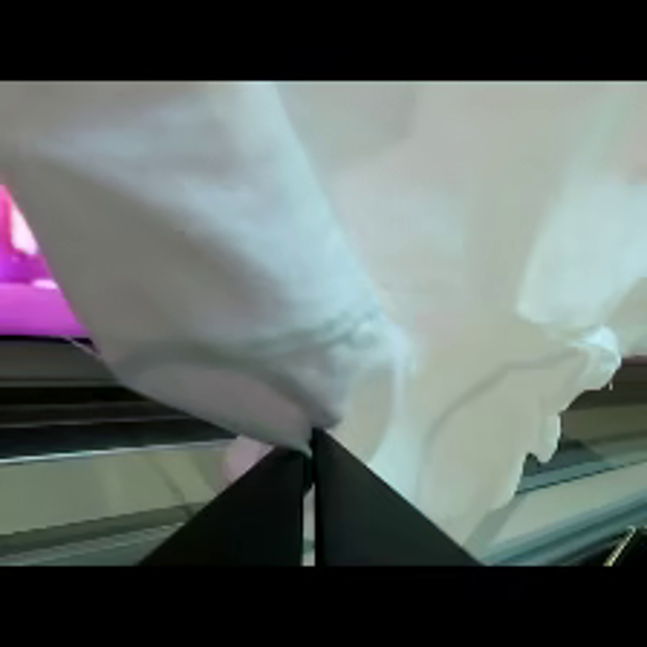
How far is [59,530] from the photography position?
0.679ft

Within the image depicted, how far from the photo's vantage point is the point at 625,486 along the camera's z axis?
48.3 cm

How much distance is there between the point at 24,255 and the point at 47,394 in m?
0.04

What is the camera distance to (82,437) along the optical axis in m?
0.20

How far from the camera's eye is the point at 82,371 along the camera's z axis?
183mm

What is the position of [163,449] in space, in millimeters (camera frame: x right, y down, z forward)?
(-43, 35, 215)

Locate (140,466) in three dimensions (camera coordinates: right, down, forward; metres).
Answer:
(-0.050, 0.040, 0.213)

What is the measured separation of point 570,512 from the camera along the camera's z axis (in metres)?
0.44

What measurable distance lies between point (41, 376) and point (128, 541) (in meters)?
0.07

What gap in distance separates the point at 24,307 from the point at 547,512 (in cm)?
35.6

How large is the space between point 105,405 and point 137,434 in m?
0.02

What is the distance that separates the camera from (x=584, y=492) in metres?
0.44

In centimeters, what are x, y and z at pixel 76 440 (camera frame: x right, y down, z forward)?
(-6.3, 2.9, 19.4)

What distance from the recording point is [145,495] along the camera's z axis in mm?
220

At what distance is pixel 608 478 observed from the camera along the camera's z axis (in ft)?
1.50

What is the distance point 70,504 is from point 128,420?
0.03 metres

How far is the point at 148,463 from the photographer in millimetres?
214
